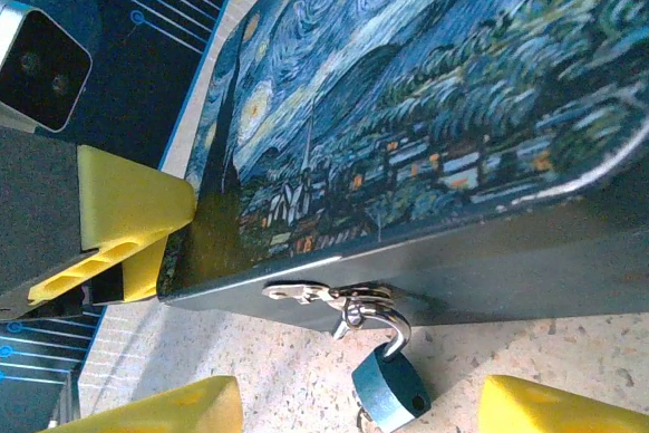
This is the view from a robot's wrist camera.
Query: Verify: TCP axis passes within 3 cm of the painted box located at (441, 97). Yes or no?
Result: No.
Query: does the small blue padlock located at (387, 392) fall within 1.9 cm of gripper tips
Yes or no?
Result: No.
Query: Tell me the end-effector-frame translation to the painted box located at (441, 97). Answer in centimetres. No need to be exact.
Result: Right: 1 cm, up: 6 cm, forward: 1 cm.
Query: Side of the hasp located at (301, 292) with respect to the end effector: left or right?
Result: Left.
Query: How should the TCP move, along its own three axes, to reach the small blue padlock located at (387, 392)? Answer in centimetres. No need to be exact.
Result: Right: 1 cm, down: 3 cm, forward: 3 cm.
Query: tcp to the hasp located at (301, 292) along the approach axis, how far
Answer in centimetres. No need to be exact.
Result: 2 cm.
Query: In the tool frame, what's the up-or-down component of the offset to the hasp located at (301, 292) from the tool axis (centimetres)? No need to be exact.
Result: Up: 1 cm.
